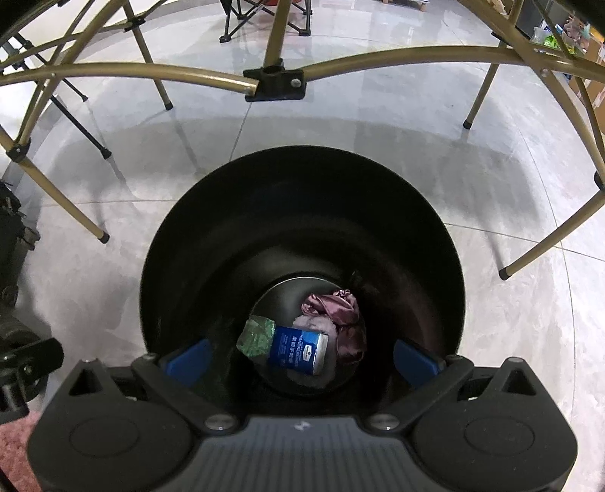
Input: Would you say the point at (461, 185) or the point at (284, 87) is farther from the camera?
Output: point at (461, 185)
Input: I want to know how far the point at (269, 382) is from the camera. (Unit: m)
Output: 0.383
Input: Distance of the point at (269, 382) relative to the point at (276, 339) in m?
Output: 0.070
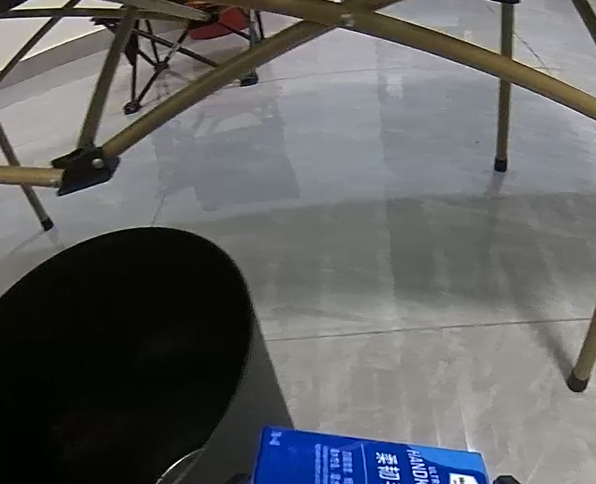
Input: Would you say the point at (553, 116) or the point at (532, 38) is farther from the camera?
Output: point at (532, 38)
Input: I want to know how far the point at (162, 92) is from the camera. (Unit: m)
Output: 1.336
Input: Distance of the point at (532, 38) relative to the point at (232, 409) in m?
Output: 1.471
